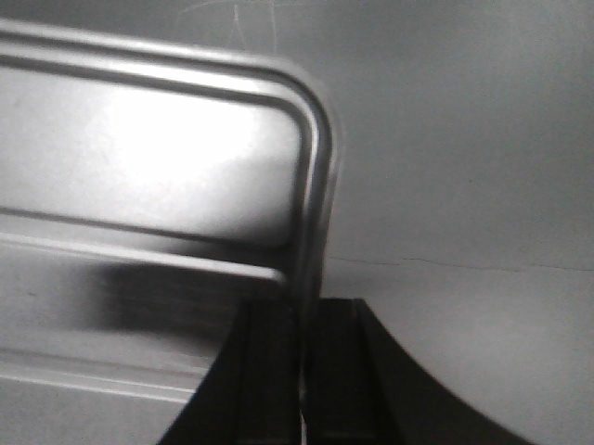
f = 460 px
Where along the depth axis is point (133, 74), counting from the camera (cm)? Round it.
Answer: 12 cm
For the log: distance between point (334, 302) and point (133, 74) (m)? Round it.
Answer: 0.08 m
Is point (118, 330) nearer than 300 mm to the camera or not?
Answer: yes
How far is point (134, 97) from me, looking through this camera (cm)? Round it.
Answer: 12 cm
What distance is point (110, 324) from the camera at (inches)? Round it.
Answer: 5 in
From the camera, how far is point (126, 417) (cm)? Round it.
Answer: 16 cm
